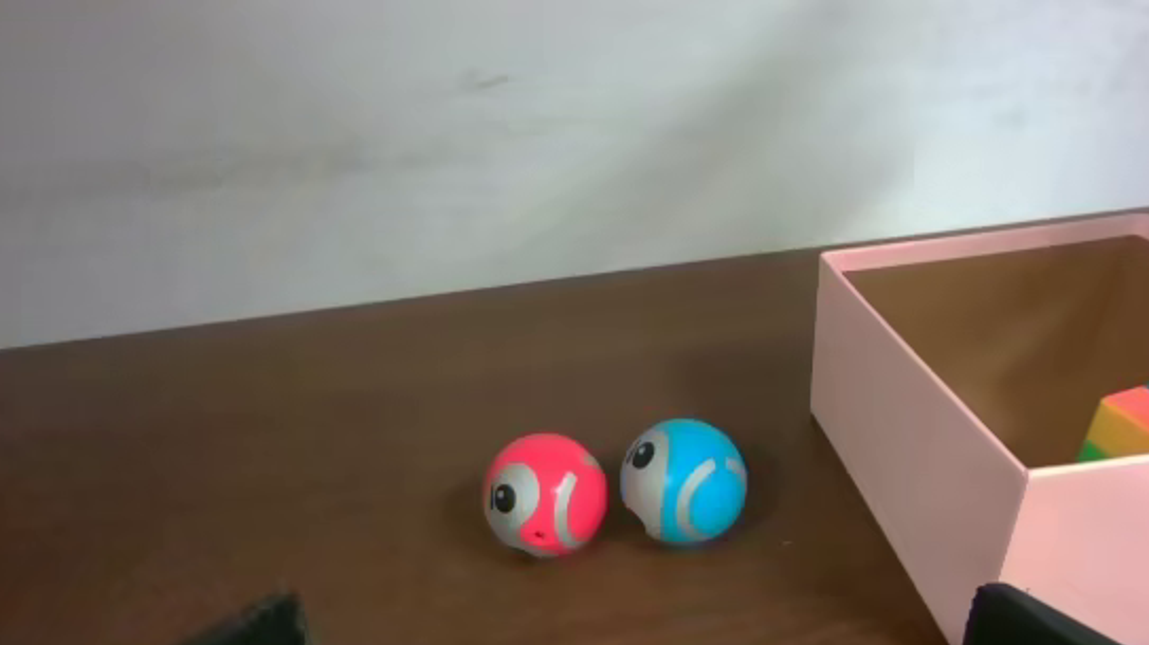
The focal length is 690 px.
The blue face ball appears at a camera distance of 30.1 cm.
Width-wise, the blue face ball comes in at 5.7 cm.
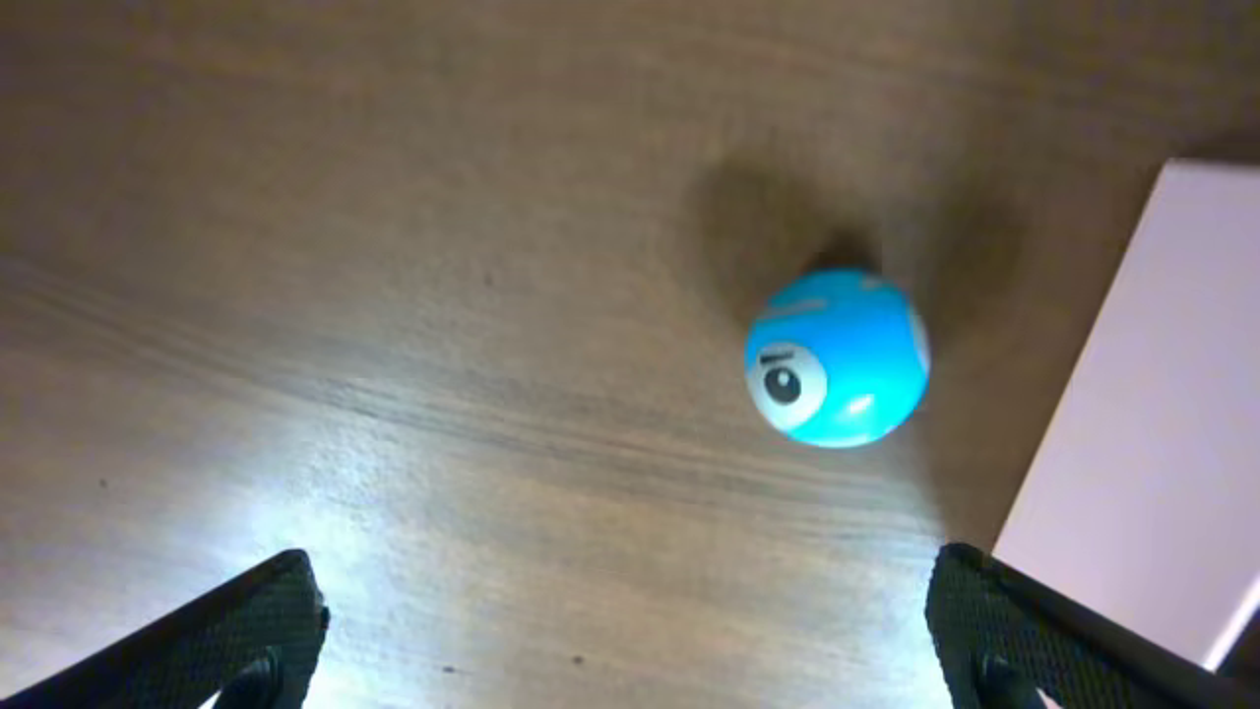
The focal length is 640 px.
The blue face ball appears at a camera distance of 19.4 cm.
